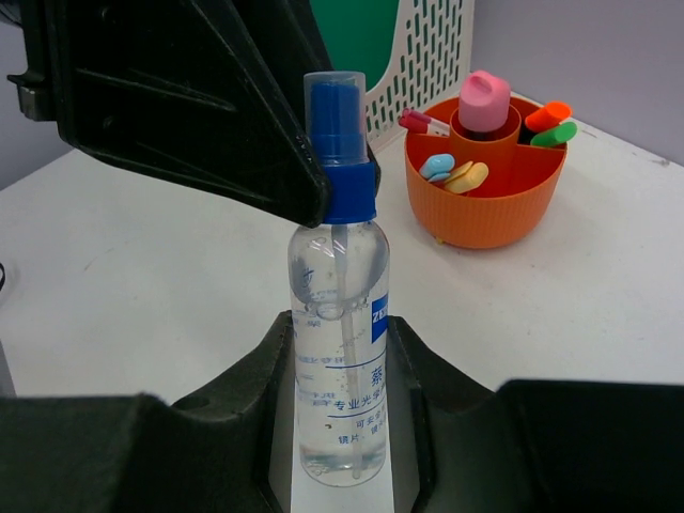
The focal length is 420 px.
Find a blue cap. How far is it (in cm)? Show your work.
Pixel: (333, 93)
Endpoints: (331, 71), (349, 222)
Size in the image = √((349 − 331)² + (222 − 71)²) = 152 px
Actual size ≈ 4.2 cm
Depth = focal length × actual size / size in the image = 420 × 4.2 / 152 = 11.6 cm
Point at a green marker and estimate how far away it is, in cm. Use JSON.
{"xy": [563, 133], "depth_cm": 36.4}
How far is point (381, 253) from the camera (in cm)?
12.7
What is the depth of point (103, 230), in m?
0.55
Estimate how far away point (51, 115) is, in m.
0.13
